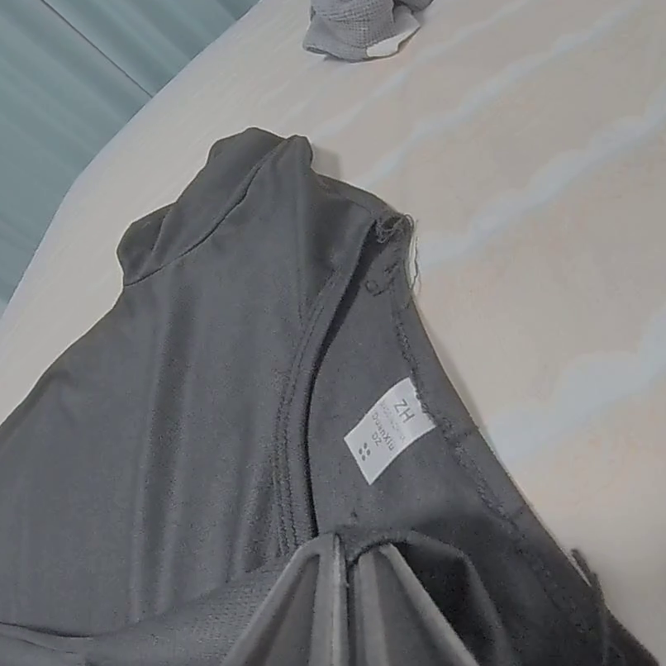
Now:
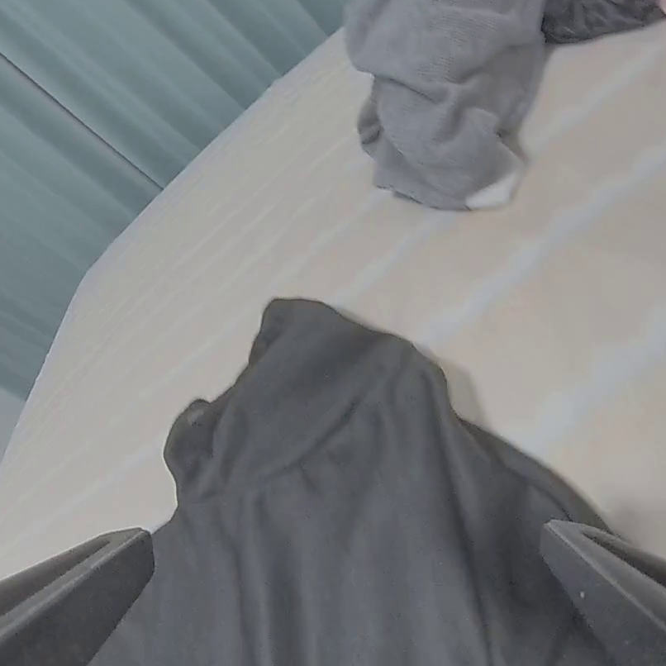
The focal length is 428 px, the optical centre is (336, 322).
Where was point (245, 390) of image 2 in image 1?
[186, 196]
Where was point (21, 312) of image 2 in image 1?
[14, 220]
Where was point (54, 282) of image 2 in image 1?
[48, 190]
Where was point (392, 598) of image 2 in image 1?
[251, 297]
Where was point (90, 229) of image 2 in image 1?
[84, 137]
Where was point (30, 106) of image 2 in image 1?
[30, 16]
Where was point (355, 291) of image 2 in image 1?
[280, 125]
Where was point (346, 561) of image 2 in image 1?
[228, 284]
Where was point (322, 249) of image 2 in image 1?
[265, 105]
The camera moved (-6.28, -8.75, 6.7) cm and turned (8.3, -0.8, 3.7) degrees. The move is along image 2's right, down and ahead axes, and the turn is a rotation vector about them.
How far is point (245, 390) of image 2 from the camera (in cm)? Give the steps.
Same point in image 1: (186, 196)
Lens distortion: too large to triangulate
Estimated depth ≈ 26.6 cm
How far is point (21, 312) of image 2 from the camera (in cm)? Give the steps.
Same point in image 1: (14, 220)
Lens distortion: too large to triangulate
Estimated depth ≈ 174.0 cm
